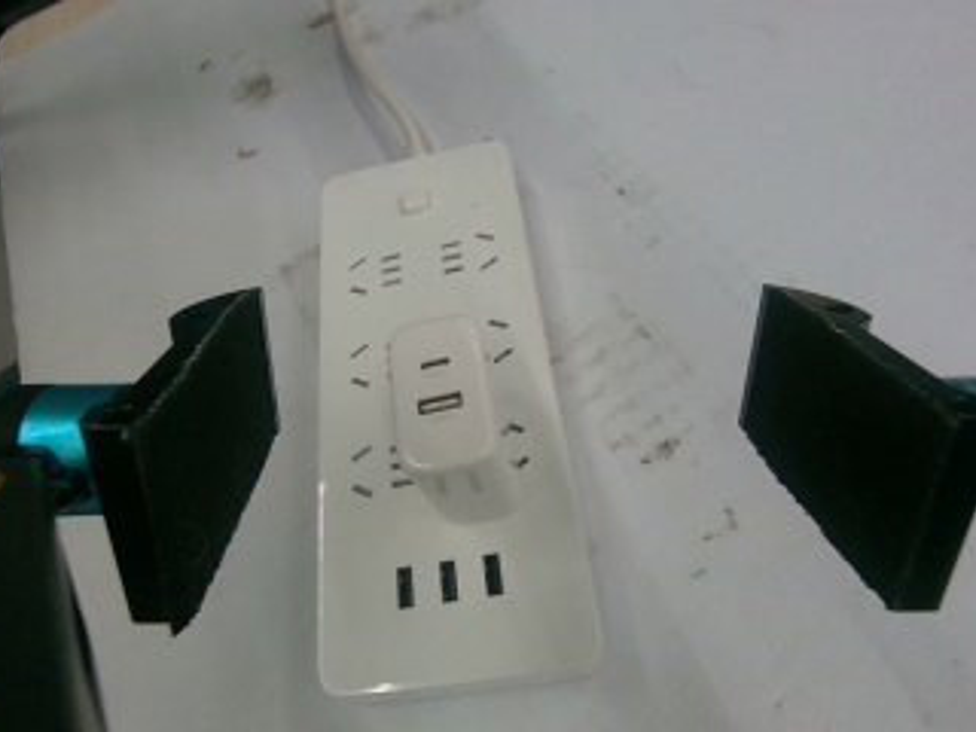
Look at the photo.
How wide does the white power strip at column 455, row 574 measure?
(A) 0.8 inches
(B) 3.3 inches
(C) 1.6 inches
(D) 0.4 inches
B
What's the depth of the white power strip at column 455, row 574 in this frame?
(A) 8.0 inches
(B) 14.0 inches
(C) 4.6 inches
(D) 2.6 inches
A
